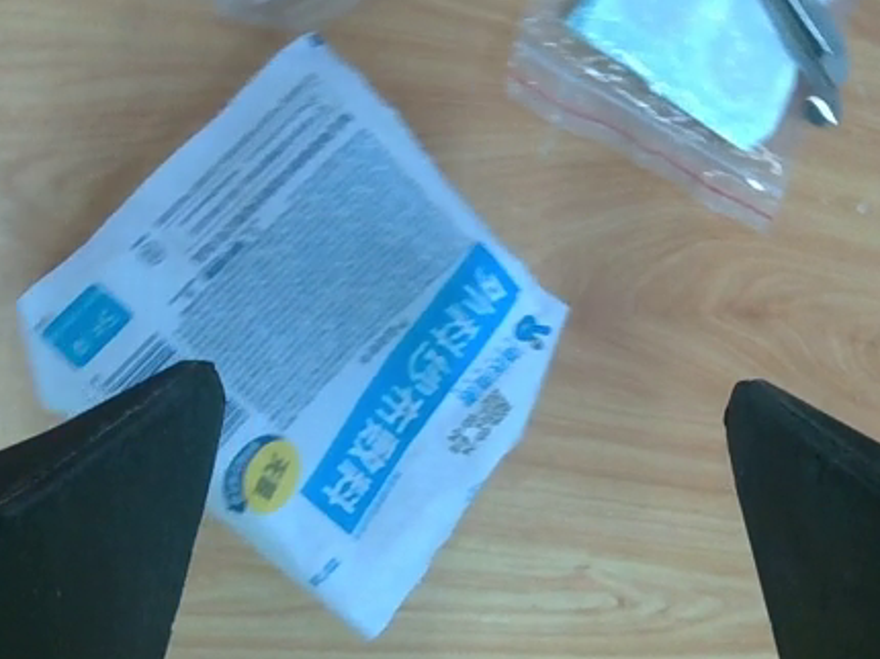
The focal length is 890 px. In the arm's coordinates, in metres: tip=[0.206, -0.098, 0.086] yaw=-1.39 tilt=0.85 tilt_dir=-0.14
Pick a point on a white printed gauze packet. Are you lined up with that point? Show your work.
White printed gauze packet: pixel (297, 262)
Going straight down, the gripper lands at: (387, 346)
Offset right in the image ≈ -0.021 m
Offset up in the image ≈ 0.019 m
Image right, in the arm's axes = (cos(yaw), sin(yaw)) = (cos(-1.39), sin(-1.39)) = (0.180, -0.984)
Image up, in the arm's axes = (-sin(yaw), cos(yaw)) = (0.984, 0.180)
Move = offset right × image right + offset up × image up = -0.021 × (0.180, -0.984) + 0.019 × (0.984, 0.180) = (0.015, 0.024) m
Target = tip + move = (0.206, -0.098) + (0.015, 0.024) = (0.221, -0.074) m
Length of the move = √(0.015² + 0.024²) = 0.028 m
Lined up (within 0.02 m)? 0.028 ≥ 0.02, so no
